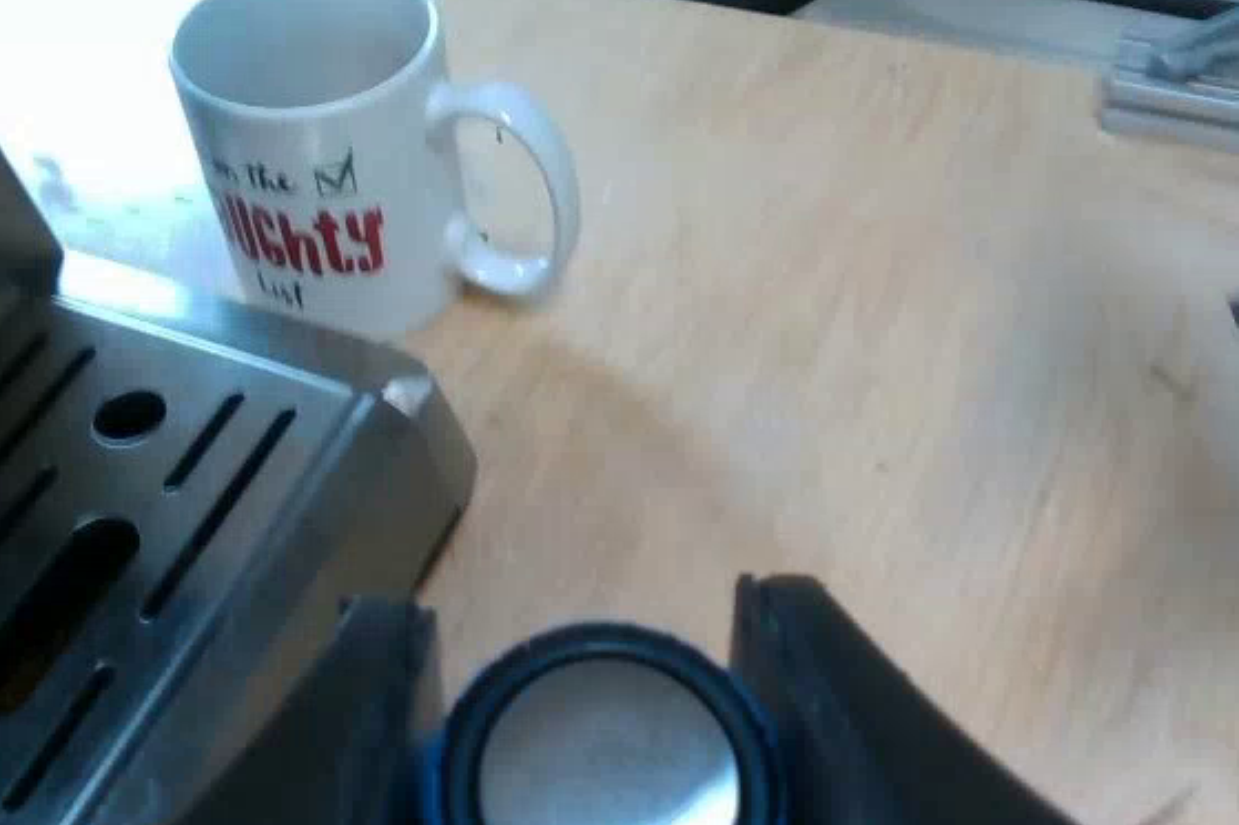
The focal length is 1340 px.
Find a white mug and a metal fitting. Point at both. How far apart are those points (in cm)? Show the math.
White mug: pixel (320, 136), depth ≈ 37.8 cm
Metal fitting: pixel (1173, 80), depth ≈ 48.7 cm
Offset in the image plane ≈ 29.1 cm
Depth offset = 48.7 − 37.8 = 10.9 cm
Distance = √(offset in the image plane² + depth offset²) = √(29.1² + 10.9²) = 31.1 cm
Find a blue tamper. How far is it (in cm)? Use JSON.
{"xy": [608, 783], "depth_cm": 9.4}
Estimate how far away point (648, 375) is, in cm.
42.7
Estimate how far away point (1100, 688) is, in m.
0.347
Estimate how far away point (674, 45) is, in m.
0.546
